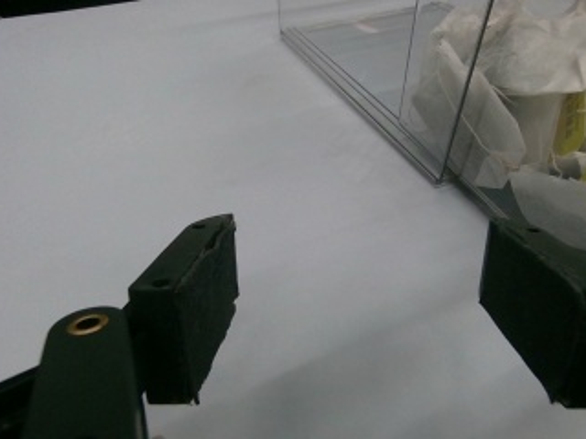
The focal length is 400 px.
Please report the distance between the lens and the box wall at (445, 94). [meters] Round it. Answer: 0.15 m.
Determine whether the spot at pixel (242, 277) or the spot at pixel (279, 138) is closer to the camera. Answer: The spot at pixel (242, 277).
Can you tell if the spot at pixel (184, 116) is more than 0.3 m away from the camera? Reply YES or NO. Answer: NO.
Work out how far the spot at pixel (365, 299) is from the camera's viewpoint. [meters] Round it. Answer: 0.14 m.
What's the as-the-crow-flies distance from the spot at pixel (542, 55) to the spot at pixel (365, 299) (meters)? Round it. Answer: 0.11 m.
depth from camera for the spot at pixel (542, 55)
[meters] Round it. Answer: 0.13 m.
